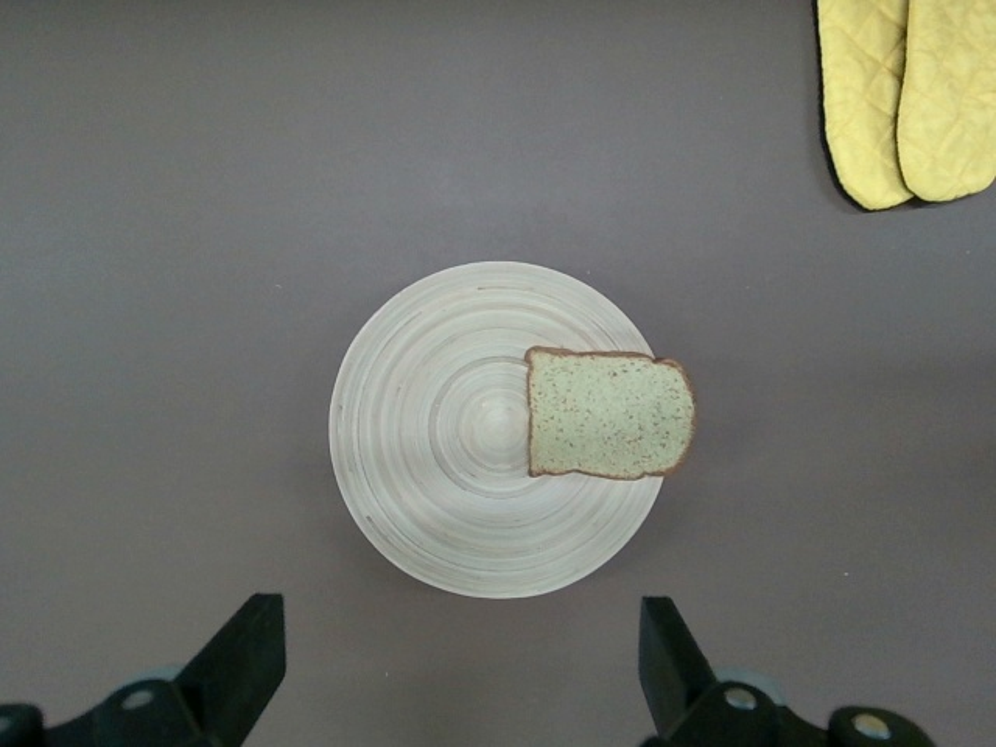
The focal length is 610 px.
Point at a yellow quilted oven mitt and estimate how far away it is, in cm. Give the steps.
Position in the image: (862, 31)
Opposite edges: (824, 105), (899, 104)
Apparent size = √((899 - 824)² + (105 - 104)²) = 75 px
Real size ≈ 6.6 cm
Depth = focal length × real size / apparent size = 610 × 6.6 / 75 = 53.7 cm
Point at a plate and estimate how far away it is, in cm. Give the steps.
Position in the image: (427, 413)
Opposite edges: (481, 264), (505, 596)
Apparent size = √((505 - 481)² + (596 - 264)²) = 333 px
Real size ≈ 29.8 cm
Depth = focal length × real size / apparent size = 610 × 29.8 / 333 = 54.6 cm
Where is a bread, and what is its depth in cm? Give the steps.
Position in the image: (610, 413)
Opposite edges: (529, 411), (694, 417)
Apparent size = √((694 - 529)² + (417 - 411)²) = 165 px
Real size ≈ 13.9 cm
Depth = focal length × real size / apparent size = 610 × 13.9 / 165 = 51.4 cm
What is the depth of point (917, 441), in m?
0.56
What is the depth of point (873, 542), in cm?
56.9
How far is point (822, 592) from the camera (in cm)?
57.7
